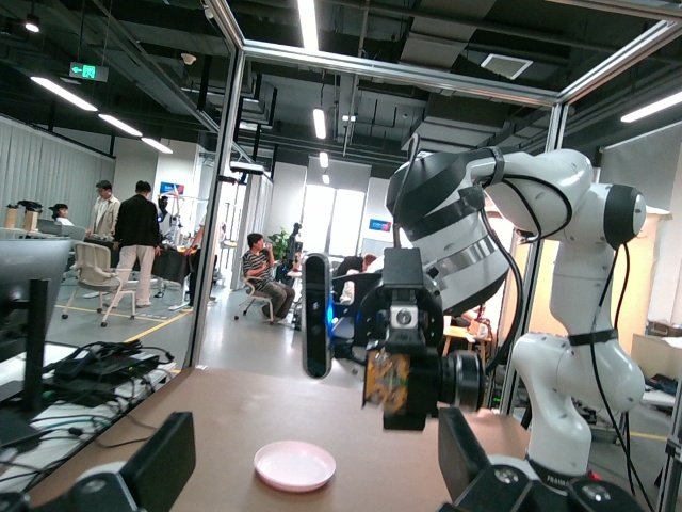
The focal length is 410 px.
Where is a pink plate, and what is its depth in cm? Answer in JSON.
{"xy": [294, 466], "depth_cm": 91.4}
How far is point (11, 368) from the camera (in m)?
1.154
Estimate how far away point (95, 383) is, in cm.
111.9
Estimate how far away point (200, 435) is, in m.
1.012
